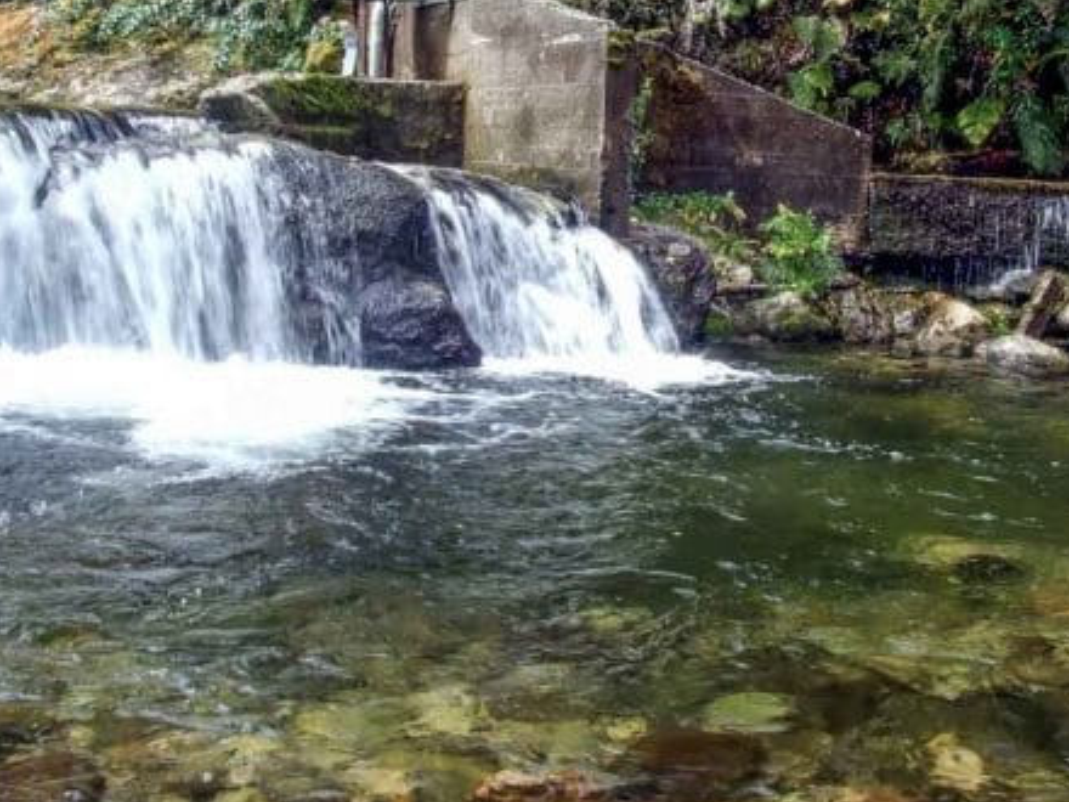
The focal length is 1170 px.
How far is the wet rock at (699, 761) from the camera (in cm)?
308.0
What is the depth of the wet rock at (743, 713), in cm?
338.7
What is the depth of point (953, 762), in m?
3.098
